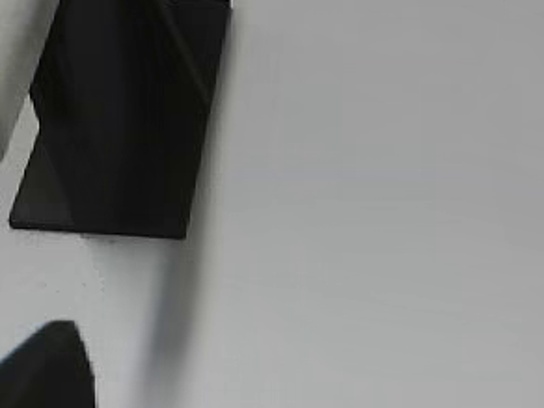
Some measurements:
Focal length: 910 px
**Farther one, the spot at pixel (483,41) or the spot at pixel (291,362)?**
The spot at pixel (483,41).

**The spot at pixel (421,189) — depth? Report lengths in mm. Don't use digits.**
Four hundred thirty-five millimetres.

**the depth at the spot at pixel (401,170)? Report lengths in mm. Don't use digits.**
Four hundred forty-two millimetres.

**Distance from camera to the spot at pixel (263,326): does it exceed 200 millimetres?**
Yes.

